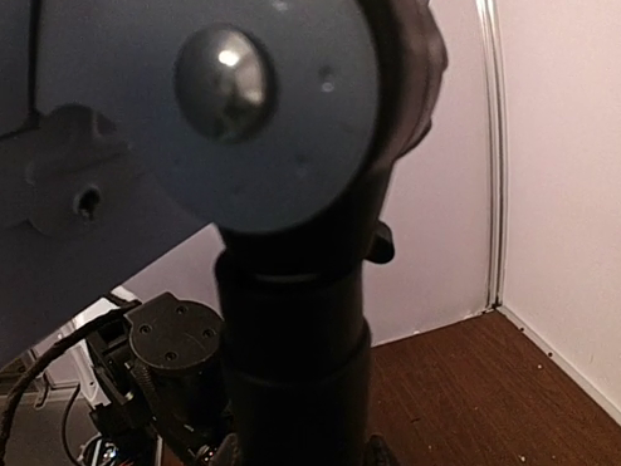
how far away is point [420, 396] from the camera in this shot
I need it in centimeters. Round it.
Its depth is about 68 cm.
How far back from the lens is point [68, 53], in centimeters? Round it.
Roughly 5 cm from the viewpoint.
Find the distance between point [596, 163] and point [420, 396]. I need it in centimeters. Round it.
Estimated: 47 cm.
